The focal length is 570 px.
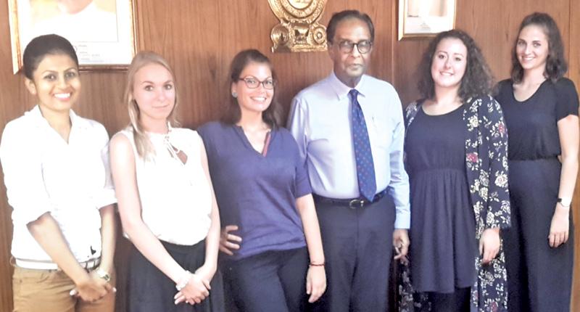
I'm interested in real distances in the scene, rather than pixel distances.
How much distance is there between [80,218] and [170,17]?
881 millimetres

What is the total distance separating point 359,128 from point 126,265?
1050 millimetres

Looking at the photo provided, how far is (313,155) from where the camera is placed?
227 centimetres

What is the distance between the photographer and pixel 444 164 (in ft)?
7.61

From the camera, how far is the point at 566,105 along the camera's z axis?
8.06 feet

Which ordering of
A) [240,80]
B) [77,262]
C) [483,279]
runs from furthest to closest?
[483,279] → [240,80] → [77,262]

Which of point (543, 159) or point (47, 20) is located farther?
point (543, 159)

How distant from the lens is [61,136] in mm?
1767

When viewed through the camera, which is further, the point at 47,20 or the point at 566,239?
the point at 566,239

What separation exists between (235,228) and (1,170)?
824 millimetres

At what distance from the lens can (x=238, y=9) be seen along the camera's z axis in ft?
7.80

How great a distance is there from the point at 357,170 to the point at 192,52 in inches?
32.0

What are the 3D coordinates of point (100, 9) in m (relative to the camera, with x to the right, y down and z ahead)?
(-0.69, -0.54, 2.08)

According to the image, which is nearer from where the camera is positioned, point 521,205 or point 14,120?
point 14,120

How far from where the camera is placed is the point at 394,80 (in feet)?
9.23

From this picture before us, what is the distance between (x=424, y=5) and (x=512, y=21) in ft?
1.79

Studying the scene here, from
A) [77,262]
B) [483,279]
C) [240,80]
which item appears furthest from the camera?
[483,279]

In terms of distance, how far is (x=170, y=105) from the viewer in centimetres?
190

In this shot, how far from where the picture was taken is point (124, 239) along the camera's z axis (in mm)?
2180

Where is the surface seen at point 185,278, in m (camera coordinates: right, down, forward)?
(-0.34, 0.39, 1.83)

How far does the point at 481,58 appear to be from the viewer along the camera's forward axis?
238 cm

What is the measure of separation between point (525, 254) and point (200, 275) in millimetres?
1501

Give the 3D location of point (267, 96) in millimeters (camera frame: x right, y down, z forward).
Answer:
(-79, -215, 2049)
